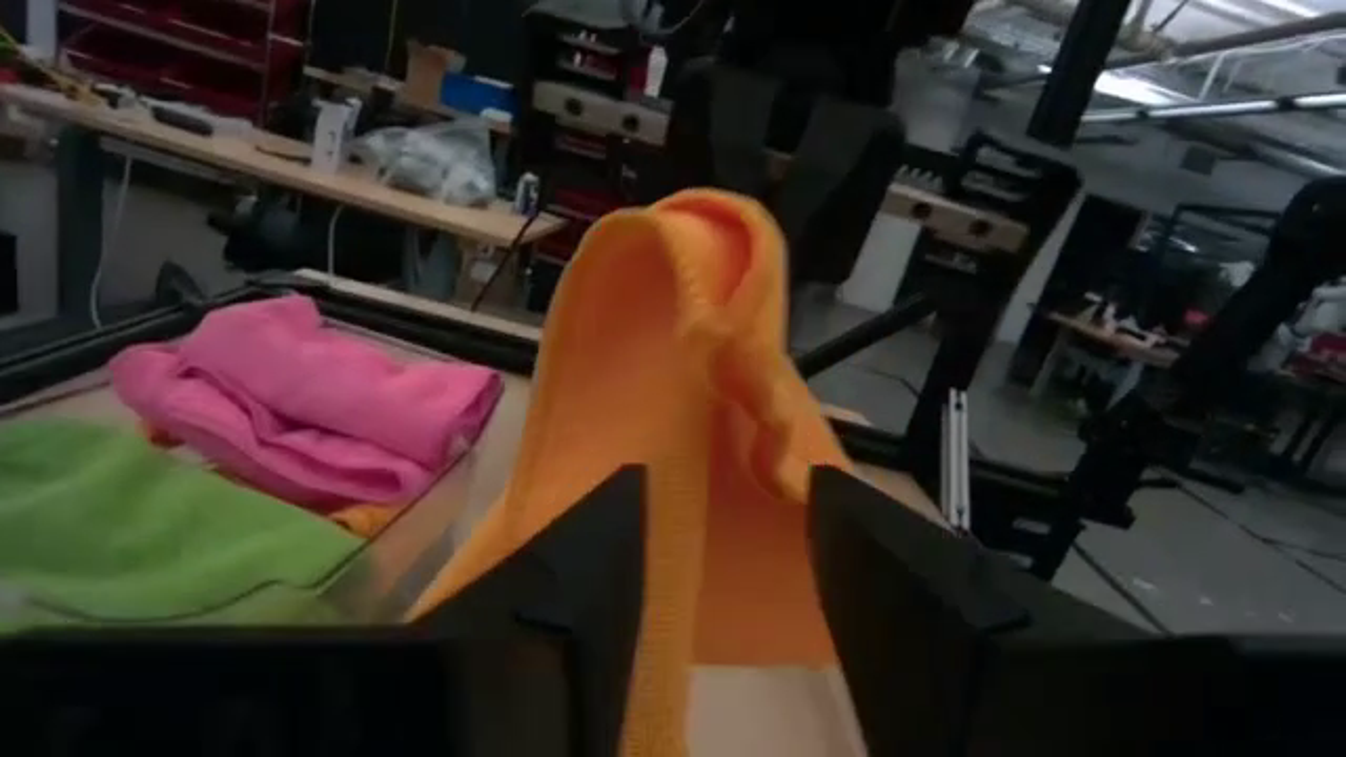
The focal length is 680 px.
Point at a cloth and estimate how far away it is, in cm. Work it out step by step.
Position in the image: (339, 427)
Edge pixels: (157, 345), (455, 461)
Apparent size = sqrt((455 - 157)^2 + (461 - 345)^2) = 320 px
Physical size: about 16.5 cm
Distance from the camera = focal length * physical size / apparent size = 680 * 16.5 / 320 = 35.1 cm
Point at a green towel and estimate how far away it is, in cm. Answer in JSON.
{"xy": [141, 543], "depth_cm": 26.0}
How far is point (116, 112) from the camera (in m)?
1.929
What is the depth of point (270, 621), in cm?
24.6
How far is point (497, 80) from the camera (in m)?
4.523
